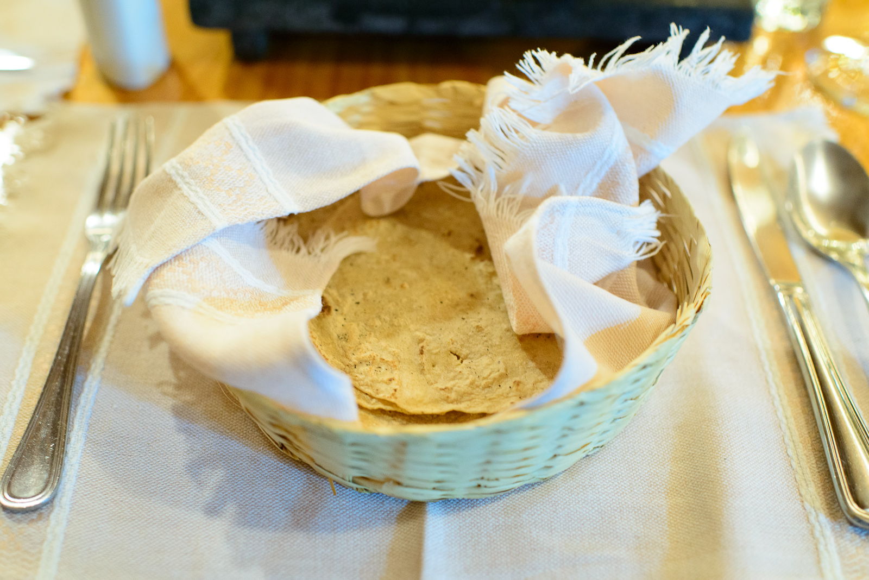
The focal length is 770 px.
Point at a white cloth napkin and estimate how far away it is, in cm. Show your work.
Position in the image: (509, 181)
Endpoints: (118, 281), (764, 88)
Size in the image = √((764 - 118)² + (281 - 88)²) = 674 px
Physical size ≈ 30.5 cm
Depth = focal length · physical size / size in the image = 770 · 30.5 / 674 = 34.8 cm
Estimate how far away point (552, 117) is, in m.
0.371
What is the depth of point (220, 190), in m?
0.336
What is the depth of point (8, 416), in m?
0.331
